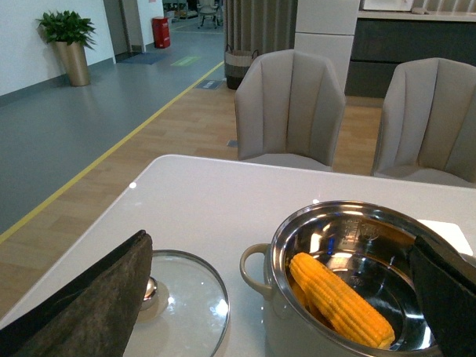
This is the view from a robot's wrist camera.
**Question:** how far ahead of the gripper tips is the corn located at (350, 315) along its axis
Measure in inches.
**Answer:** 5.7 in

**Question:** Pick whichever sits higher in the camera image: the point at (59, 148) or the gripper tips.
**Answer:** the point at (59, 148)

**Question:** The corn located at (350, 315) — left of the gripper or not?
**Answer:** no

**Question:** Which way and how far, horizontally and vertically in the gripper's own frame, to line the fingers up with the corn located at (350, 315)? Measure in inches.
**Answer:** right by 4.0 in, down by 9.3 in

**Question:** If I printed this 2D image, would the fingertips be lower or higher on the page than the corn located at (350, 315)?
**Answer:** higher

